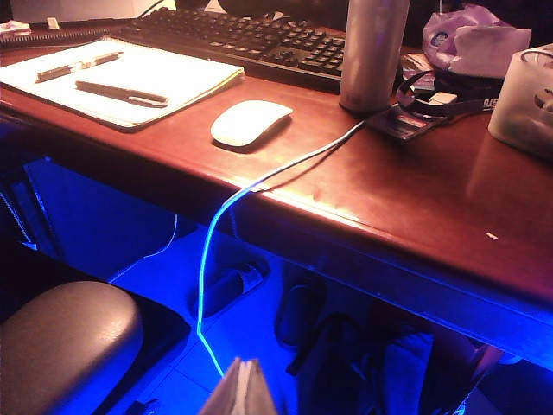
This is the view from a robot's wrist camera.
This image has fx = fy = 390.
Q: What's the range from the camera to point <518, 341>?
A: 0.284 m
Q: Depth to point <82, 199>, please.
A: 1.174 m
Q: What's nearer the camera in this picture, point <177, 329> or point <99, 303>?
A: point <99, 303>
